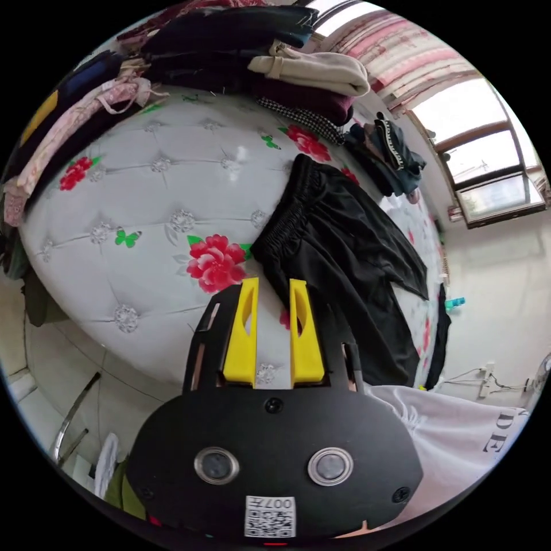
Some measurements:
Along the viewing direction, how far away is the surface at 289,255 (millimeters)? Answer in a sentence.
The camera is separated from the surface at 289,255 by 282 mm.
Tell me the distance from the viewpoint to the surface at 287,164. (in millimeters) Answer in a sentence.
The distance from the camera to the surface at 287,164 comes out to 328 mm.
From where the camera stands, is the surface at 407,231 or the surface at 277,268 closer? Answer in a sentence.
Weighing the surface at 407,231 against the surface at 277,268 for camera distance, the nearer is the surface at 277,268.
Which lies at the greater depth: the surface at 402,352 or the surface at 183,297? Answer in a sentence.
Depth comparison of the surface at 402,352 and the surface at 183,297: the farther is the surface at 402,352.
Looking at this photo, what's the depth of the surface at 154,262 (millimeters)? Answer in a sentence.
Seen from the camera, the surface at 154,262 lies at a depth of 186 mm.
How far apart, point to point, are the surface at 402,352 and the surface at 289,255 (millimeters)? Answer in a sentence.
The estimated distance from the surface at 289,255 to the surface at 402,352 is 582 mm.
